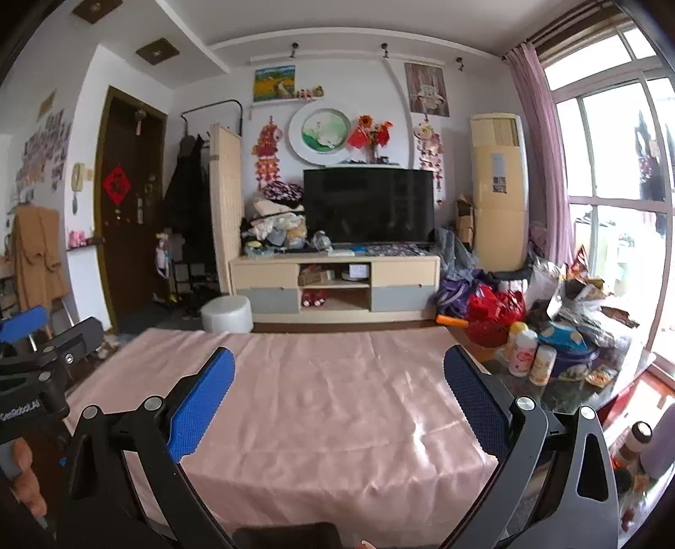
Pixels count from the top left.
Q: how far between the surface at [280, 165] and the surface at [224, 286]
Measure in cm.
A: 114
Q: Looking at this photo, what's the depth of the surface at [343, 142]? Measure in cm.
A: 204
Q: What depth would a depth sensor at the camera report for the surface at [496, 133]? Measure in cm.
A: 153
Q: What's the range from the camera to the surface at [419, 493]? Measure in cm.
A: 27
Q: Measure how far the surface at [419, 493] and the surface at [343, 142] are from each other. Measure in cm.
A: 231
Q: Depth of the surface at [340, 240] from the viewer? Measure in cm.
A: 205
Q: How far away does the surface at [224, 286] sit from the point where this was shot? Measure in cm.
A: 172
